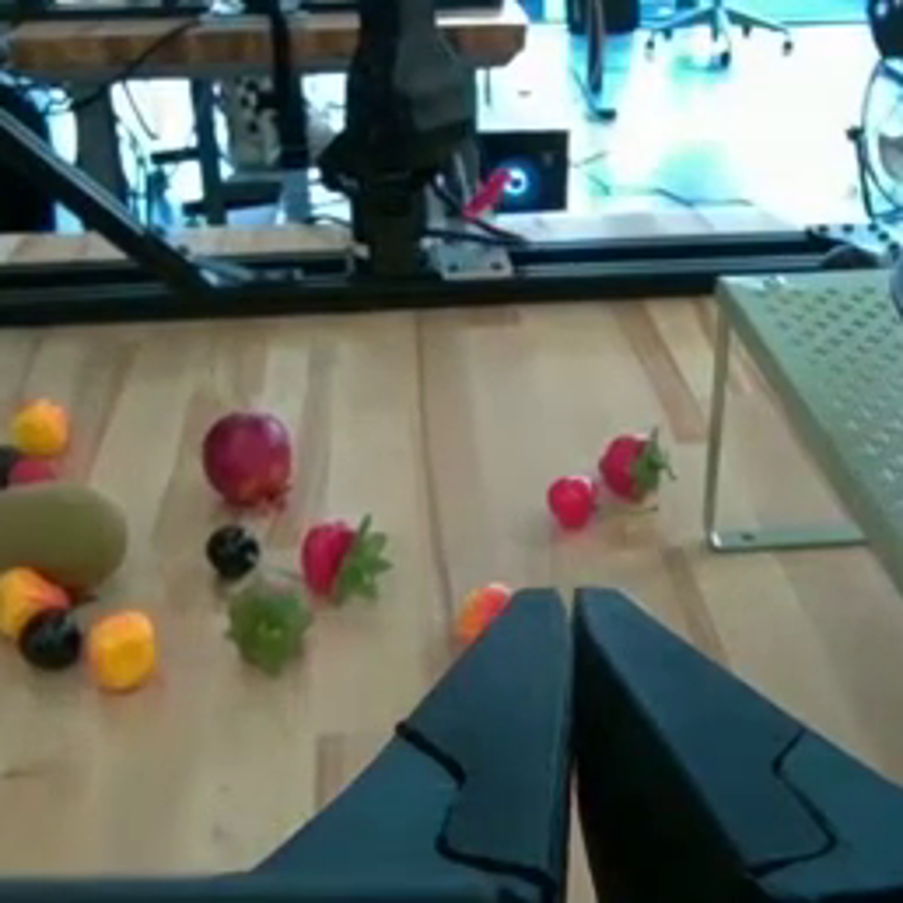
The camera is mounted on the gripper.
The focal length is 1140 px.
Suppose the kiwi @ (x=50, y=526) is to be moved into the red strawberry @ (x=635, y=463)'s column of the photo. Is the needed shift toward the right?
Answer:
Yes
If the red fruit @ (x=246, y=446) should be pushed away from the kiwi, do the fingers go on its left or right side in the camera image?
Answer:
Left
Suppose a robot drags the red fruit @ (x=246, y=446) a little to the right. Relative to the image, is that away from the centre or toward the centre?
Answer:
Toward the centre
